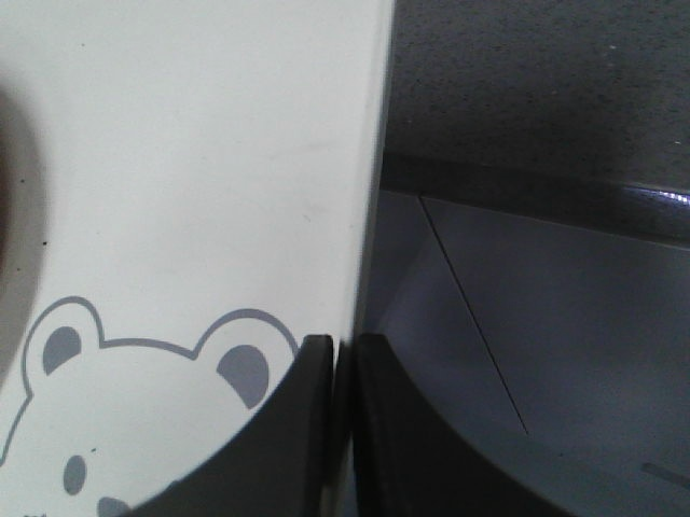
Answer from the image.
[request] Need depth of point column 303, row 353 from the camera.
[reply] 10.3 cm
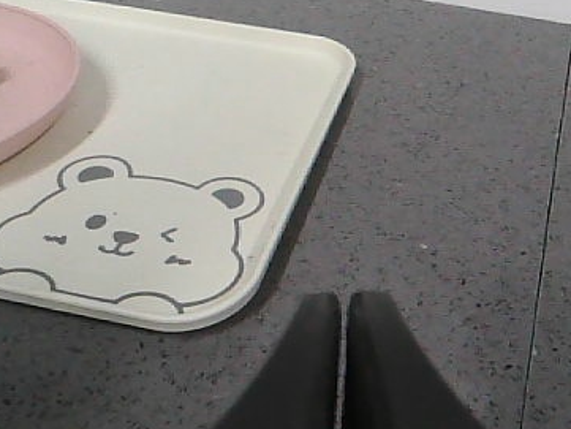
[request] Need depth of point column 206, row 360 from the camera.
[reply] 31.6 cm
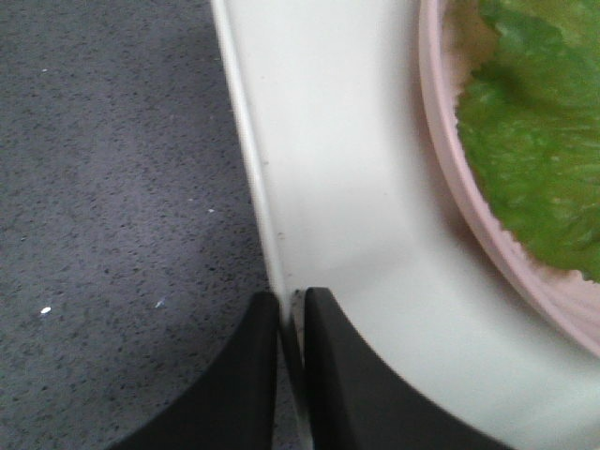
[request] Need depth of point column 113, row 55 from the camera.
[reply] 33.3 cm
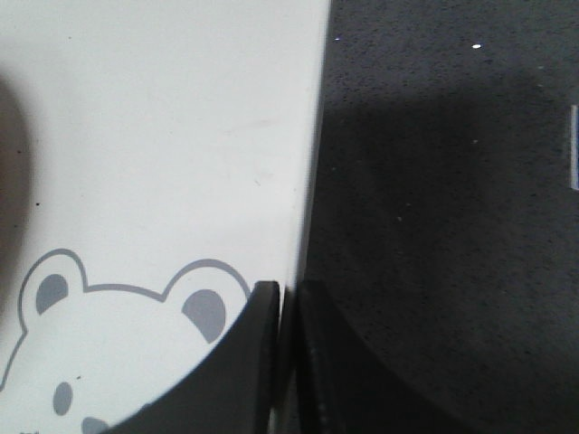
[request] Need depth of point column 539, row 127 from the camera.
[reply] 33.8 cm
